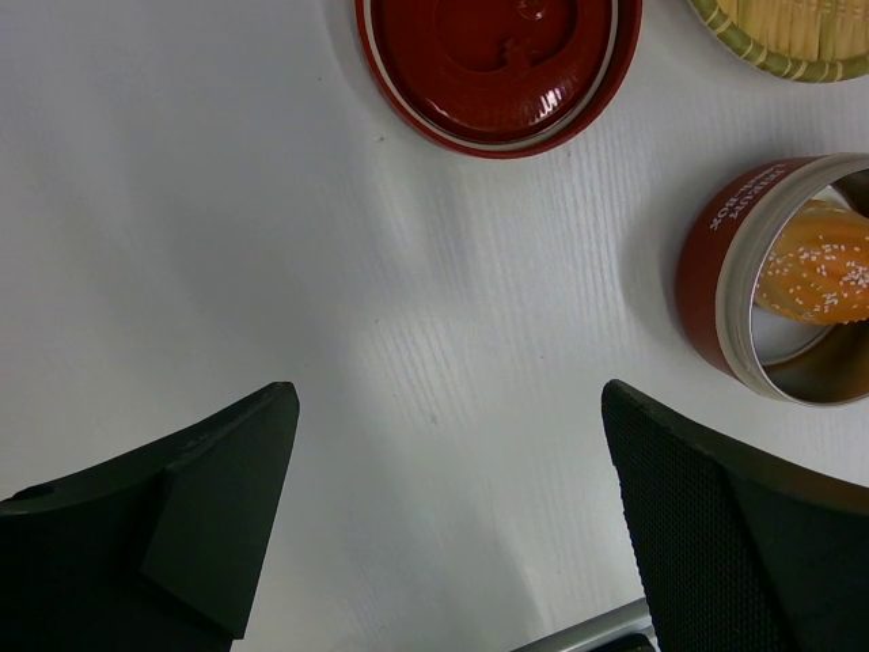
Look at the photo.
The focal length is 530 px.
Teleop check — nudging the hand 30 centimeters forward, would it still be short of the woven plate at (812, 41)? No.
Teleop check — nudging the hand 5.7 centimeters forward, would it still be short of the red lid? Yes.
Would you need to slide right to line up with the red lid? Yes.
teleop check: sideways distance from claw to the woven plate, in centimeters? right 16.4
